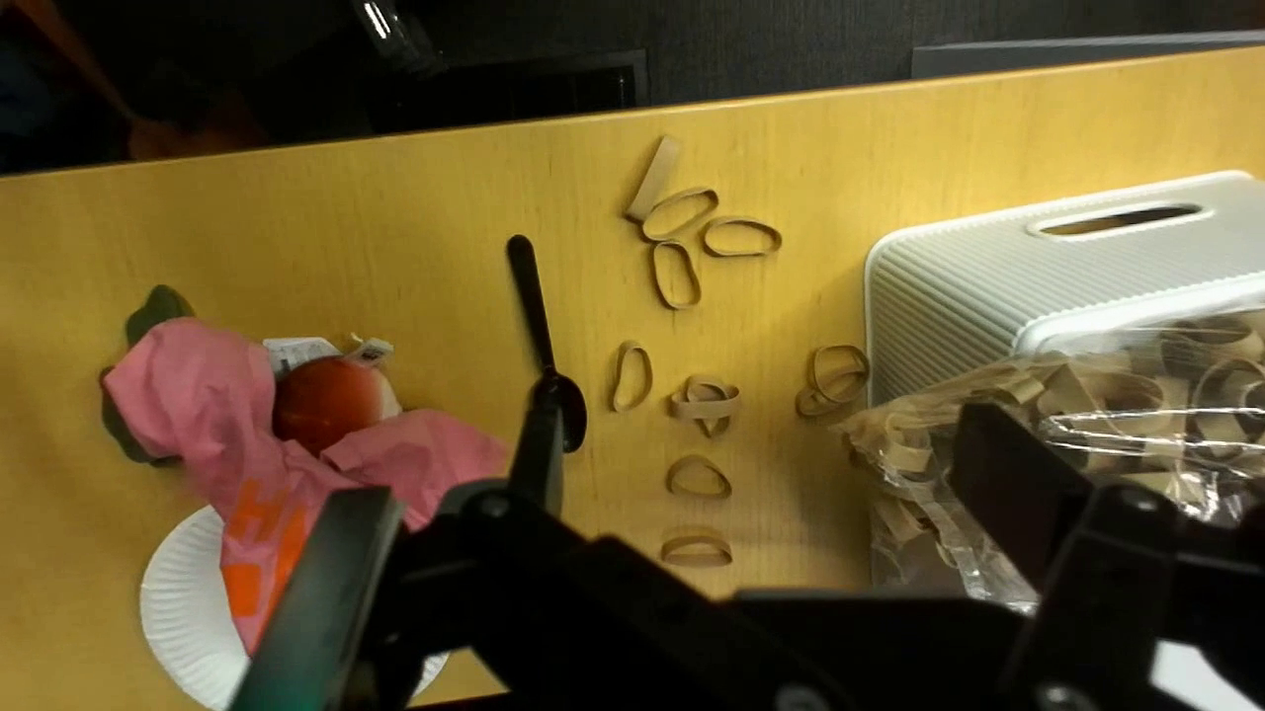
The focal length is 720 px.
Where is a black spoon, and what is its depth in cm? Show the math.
Position in the image: (555, 386)
Endpoints: (507, 246), (575, 449)
Apparent span = sqrt((575 - 507)^2 + (449 - 246)^2) = 214 px
True span: about 15.0 cm
Depth = focal length * true span / apparent span = 720 * 15.0 / 214 = 50.5 cm
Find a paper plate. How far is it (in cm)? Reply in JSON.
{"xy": [186, 623], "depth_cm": 54.0}
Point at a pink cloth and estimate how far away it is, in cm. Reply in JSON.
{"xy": [191, 386], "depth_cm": 40.9}
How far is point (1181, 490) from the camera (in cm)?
31.2
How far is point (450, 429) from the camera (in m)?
0.509
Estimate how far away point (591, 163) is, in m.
0.460
